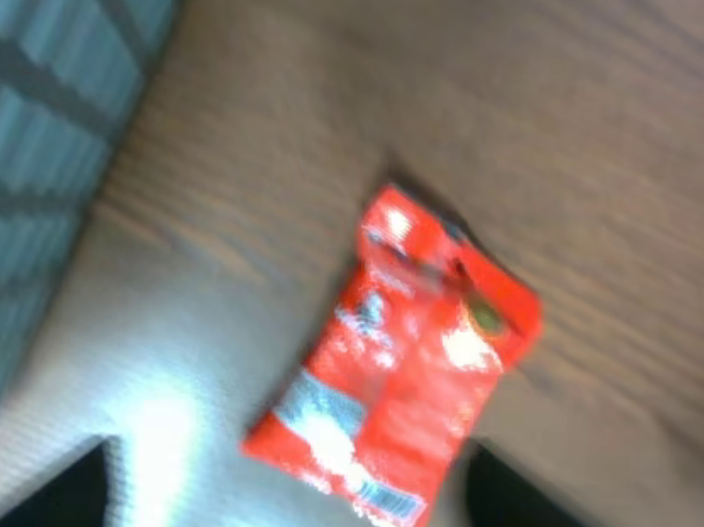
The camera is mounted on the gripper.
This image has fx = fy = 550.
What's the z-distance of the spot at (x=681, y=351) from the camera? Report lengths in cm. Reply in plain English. From the viewpoint of this photo, the spot at (x=681, y=351) is 34.4 cm away.
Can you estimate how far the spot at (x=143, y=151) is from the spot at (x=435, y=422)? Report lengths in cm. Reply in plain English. The spot at (x=435, y=422) and the spot at (x=143, y=151) are 21.5 cm apart.
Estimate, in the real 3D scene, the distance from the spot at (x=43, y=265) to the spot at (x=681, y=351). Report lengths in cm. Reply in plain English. Measured point to point, the spot at (x=43, y=265) and the spot at (x=681, y=351) are 35.0 cm apart.
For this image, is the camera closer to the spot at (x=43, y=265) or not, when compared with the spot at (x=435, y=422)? yep
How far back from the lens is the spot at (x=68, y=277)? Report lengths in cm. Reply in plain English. The camera depth at the spot at (x=68, y=277) is 29.4 cm.
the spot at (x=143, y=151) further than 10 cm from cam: yep
